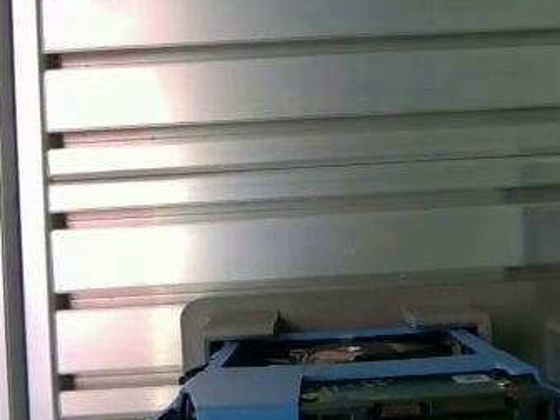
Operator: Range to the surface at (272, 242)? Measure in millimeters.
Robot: about 328 millimeters
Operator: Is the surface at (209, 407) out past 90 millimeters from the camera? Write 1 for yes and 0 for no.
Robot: 1
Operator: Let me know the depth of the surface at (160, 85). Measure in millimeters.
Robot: about 334 millimeters
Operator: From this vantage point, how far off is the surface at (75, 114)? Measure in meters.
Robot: about 0.336 meters
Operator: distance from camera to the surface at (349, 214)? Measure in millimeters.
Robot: about 326 millimeters
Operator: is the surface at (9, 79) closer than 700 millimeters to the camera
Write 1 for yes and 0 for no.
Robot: 1
